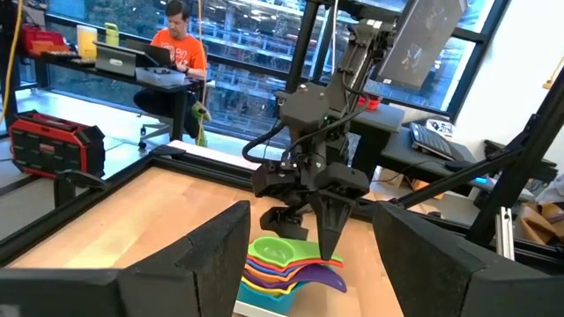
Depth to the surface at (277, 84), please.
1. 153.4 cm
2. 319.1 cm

2.

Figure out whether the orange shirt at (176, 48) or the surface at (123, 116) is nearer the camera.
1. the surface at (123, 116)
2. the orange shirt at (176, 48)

2.

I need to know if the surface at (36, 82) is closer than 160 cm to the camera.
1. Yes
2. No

2.

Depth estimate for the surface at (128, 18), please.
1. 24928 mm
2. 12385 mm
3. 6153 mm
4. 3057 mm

4.

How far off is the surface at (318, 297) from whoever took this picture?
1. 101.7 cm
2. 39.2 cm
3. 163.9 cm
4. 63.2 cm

2.

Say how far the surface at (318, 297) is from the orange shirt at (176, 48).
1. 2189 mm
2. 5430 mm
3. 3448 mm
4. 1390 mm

1.

